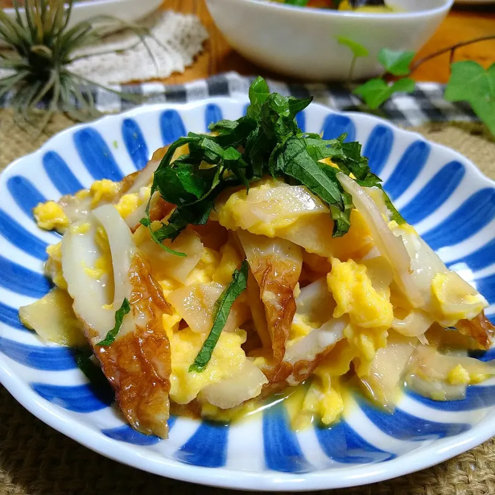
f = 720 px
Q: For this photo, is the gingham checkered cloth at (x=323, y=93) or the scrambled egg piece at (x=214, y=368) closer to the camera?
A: scrambled egg piece
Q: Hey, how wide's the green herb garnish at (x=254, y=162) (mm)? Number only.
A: 59
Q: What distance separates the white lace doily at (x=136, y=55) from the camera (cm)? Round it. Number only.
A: 40
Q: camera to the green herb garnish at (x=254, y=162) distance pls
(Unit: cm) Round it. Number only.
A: 20
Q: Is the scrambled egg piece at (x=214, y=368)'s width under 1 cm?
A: no
